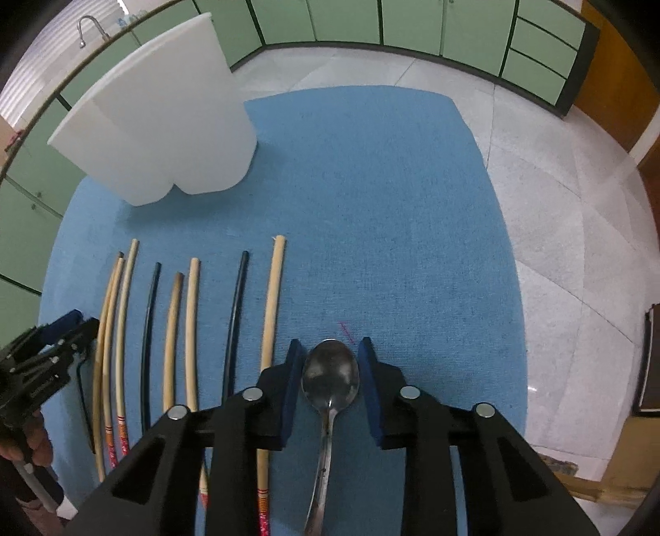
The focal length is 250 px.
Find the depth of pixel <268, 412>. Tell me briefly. Looks like 7.2 cm.
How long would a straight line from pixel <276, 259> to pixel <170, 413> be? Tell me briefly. Roughly 10.4 cm in a straight line.
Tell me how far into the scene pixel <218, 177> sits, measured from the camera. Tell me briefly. I'd estimate 15.7 cm.
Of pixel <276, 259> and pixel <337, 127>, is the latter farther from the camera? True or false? True
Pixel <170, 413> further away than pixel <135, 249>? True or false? False
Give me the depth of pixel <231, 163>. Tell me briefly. It's roughly 15.2 cm from the lens.
